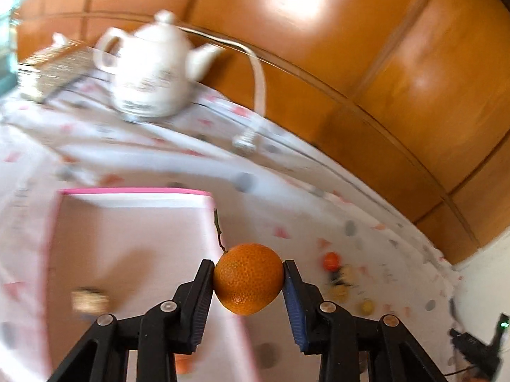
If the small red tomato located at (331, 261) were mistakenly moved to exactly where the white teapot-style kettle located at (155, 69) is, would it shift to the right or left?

left

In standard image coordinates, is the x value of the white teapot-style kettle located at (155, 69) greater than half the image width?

no

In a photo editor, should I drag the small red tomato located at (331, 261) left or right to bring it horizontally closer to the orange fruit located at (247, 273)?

left

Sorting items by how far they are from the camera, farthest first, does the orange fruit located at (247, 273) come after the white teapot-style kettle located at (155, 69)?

yes

